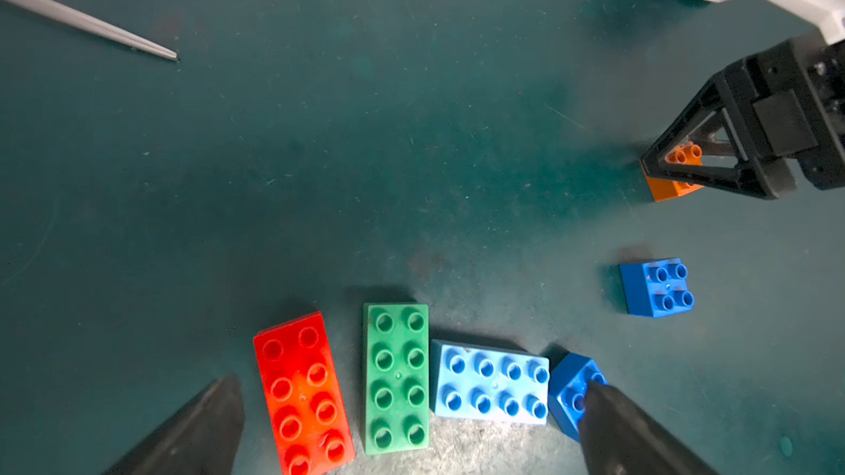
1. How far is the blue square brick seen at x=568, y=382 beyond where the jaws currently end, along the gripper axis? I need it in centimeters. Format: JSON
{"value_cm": 7.2}
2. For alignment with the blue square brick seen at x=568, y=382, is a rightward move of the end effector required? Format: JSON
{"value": true}
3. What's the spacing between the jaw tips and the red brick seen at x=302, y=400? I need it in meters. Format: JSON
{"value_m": 0.089}
